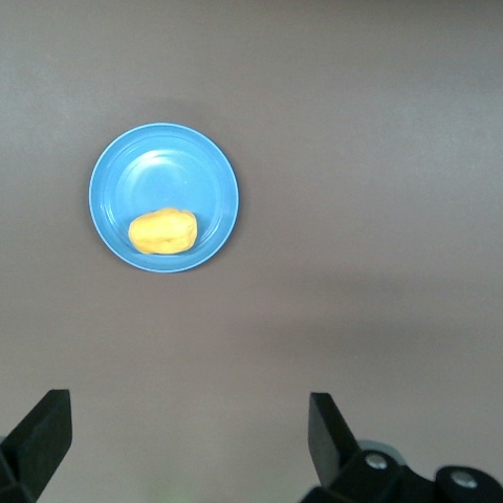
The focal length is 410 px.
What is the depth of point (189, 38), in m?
0.53
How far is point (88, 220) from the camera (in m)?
0.56
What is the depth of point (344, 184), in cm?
56.8
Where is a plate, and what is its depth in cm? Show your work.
Pixel: (162, 165)
Opposite edges: (89, 197), (238, 197)
Size in pixels = 238 - 89 = 149 px
True size: about 19.9 cm
Depth = focal length * true size / size in pixels = 410 * 19.9 / 149 = 54.8 cm
